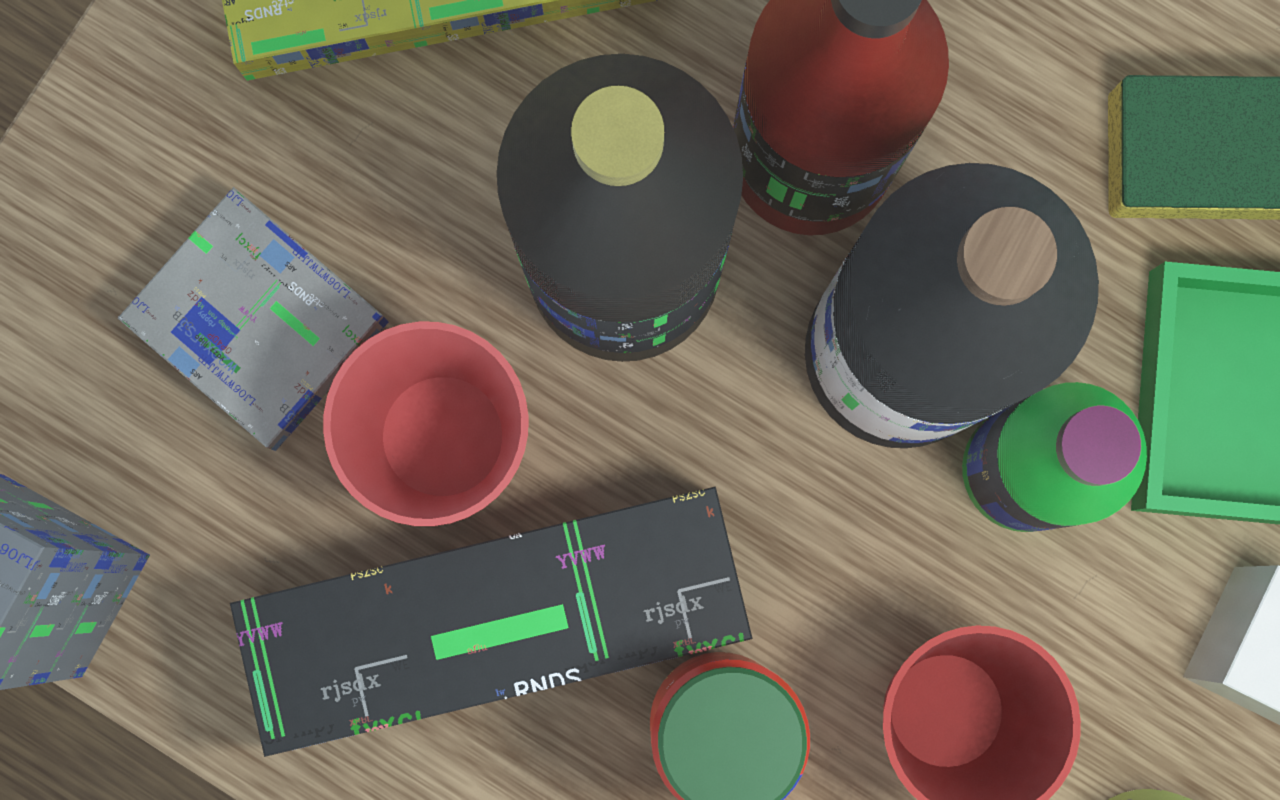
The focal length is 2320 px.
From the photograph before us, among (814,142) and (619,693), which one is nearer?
(814,142)

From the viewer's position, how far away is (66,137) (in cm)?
106.2

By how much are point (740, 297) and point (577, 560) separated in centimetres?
15.6

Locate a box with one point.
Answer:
[252, 319]

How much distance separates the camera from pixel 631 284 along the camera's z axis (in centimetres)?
81.6

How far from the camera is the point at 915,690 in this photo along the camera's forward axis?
1.04 metres

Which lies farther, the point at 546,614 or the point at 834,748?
the point at 834,748

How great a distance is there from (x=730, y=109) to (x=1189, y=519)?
0.918 ft

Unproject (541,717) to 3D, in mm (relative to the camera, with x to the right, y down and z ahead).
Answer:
(-44, 143, 1041)

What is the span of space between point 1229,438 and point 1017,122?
0.568 feet

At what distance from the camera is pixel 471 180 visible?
1.06 m

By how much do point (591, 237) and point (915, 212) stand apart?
11.3 cm

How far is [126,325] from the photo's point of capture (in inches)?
40.49

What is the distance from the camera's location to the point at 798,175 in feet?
3.03

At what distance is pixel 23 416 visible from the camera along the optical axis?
1052mm

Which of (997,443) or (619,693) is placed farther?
(619,693)

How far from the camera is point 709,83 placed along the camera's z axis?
1.06 meters

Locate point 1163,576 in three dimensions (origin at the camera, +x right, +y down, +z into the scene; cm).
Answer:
(23.6, 8.0, 104.6)
